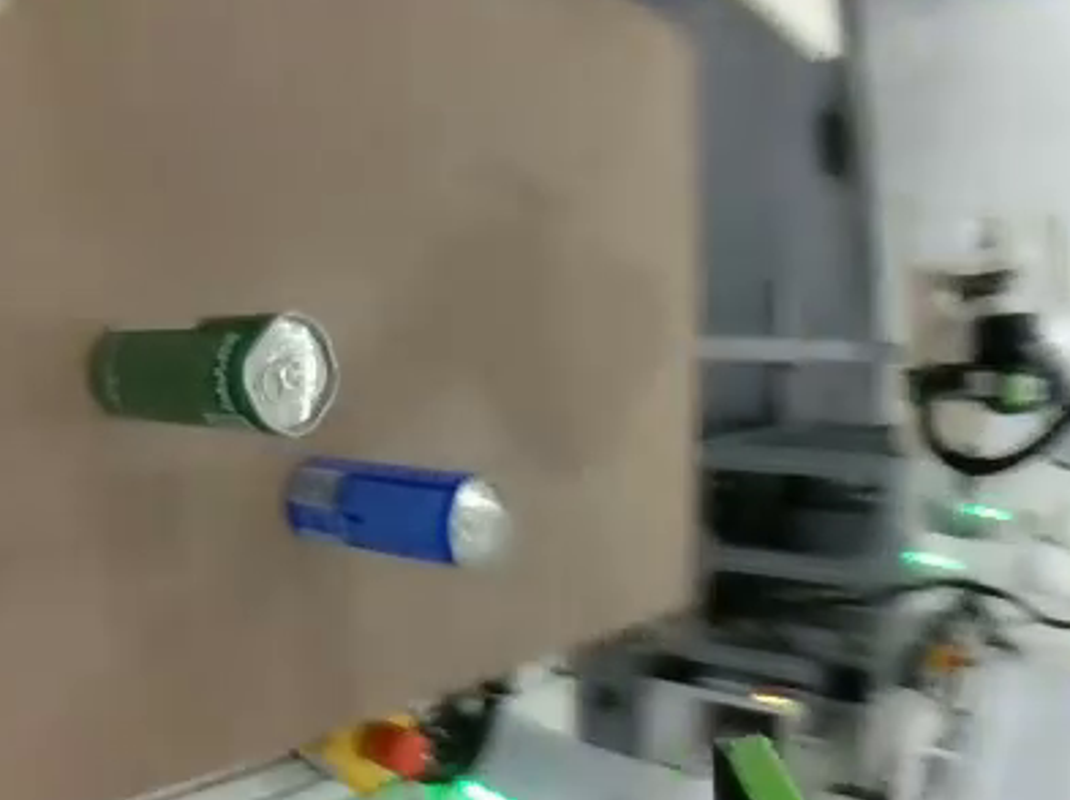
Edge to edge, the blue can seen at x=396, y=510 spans 51 mm.
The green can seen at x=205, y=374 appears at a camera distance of 429 mm.
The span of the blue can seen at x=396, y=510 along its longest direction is 142 mm.
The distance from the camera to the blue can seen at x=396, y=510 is 555 mm.
